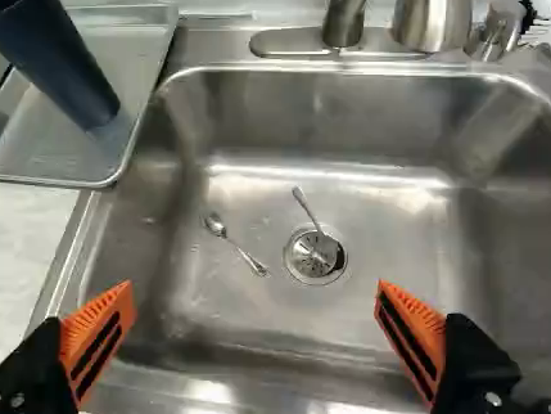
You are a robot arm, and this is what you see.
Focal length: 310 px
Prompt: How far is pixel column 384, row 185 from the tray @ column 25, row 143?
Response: 59.9 centimetres

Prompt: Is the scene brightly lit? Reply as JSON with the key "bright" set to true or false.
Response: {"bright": true}

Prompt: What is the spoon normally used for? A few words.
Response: Eating or stirring food

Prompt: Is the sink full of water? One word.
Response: No

